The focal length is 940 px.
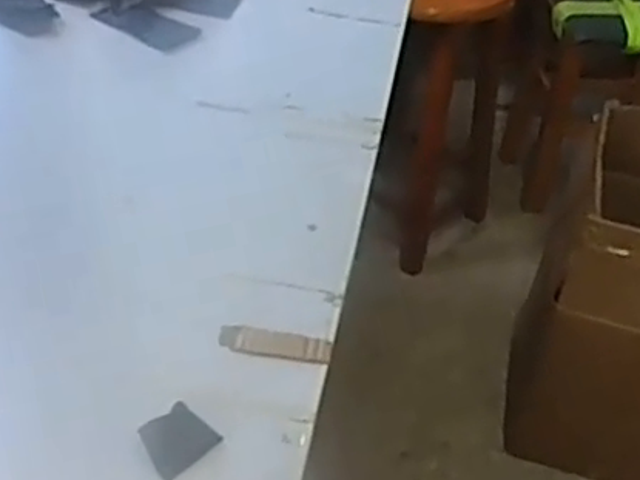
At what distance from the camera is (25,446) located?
1.865 ft

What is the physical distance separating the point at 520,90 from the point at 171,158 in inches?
64.09

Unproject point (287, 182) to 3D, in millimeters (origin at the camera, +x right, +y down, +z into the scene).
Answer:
(-28, -49, 812)

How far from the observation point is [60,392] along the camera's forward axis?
0.599 meters

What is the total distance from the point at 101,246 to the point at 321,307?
0.175 metres

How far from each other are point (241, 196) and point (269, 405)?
232 millimetres

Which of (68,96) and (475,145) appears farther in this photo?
(475,145)

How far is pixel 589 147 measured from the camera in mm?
1497

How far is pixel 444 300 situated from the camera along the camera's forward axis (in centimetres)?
197.7

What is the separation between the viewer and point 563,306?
1384mm

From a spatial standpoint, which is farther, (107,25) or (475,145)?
(475,145)

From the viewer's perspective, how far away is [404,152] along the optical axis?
6.232 ft

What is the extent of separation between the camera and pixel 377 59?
3.226ft

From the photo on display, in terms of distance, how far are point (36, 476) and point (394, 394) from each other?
49.31 inches

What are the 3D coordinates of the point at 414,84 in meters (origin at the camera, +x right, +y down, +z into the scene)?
(0.183, -0.302, 1.823)

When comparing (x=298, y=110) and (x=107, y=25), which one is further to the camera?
(x=107, y=25)

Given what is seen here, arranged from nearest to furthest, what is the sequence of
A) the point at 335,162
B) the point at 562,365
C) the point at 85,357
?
the point at 85,357 → the point at 335,162 → the point at 562,365

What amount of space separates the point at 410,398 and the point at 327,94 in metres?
0.932

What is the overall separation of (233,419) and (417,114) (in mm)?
1337

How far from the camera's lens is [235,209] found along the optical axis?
2.550ft

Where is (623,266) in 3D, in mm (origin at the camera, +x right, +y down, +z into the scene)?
(429, 37, 1322)

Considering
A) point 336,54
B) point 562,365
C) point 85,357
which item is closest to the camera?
point 85,357

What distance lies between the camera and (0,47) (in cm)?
96.8
